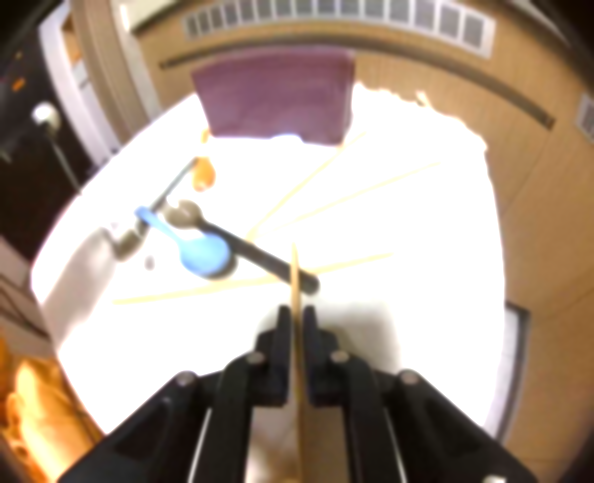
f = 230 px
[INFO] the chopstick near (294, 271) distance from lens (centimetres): 15.7
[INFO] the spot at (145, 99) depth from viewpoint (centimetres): 45.1
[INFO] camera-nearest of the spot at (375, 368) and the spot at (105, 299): spot at (375, 368)
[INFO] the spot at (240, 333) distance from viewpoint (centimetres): 14.3
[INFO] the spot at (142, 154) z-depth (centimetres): 28.4
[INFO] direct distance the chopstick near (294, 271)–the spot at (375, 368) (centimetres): 8.5
